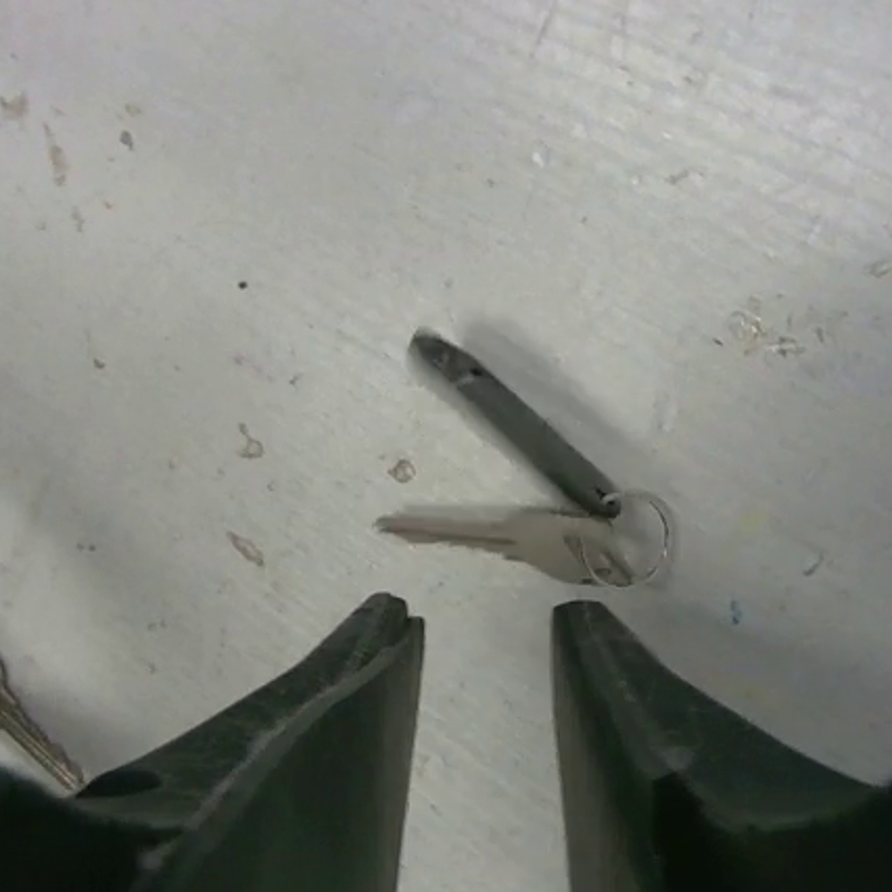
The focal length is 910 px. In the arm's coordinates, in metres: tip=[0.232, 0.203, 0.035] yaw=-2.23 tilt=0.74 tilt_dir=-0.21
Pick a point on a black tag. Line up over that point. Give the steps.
Black tag: at (521, 431)
Where the gripper would land: (546, 559)
Gap right in the picture ≈ -0.005 m
Gap up in the picture ≈ 0.025 m
Picture right, in the arm's axes = (cos(yaw), sin(yaw)) = (cos(-2.23), sin(-2.23)) = (-0.612, -0.790)
Picture up, in the arm's axes = (-sin(yaw), cos(yaw)) = (0.790, -0.612)
Move = gap right * picture right + gap up * picture up = -0.005 * (-0.612, -0.790) + 0.025 * (0.790, -0.612) = (0.023, -0.011) m
Goal = tip + move = (0.232, 0.203) + (0.023, -0.011) = (0.255, 0.192) m
Length of the move = sqrt(0.023^2 + (-0.011)^2) = 0.025 m
Lined up before moving (within 0.02 m)? 0.025 >= 0.02, so no
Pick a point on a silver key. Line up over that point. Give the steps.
Silver key: at (517, 537)
Where the gripper would land: (546, 559)
Gap right in the picture ≈ -0.007 m
Gap up in the picture ≈ 0.004 m
Picture right, in the arm's axes = (cos(yaw), sin(yaw)) = (cos(-2.23), sin(-2.23)) = (-0.612, -0.790)
Picture up, in the arm's axes = (-sin(yaw), cos(yaw)) = (0.790, -0.612)
Move = gap right * picture right + gap up * picture up = -0.007 * (-0.612, -0.790) + 0.004 * (0.790, -0.612) = (0.007, 0.003) m
Goal = tip + move = (0.232, 0.203) + (0.007, 0.003) = (0.239, 0.206) m
Length of the move = sqrt(0.007^2 + 0.003^2) = 0.008 m
Lined up before moving (within 0.02 m)? 0.008 < 0.02, so yes
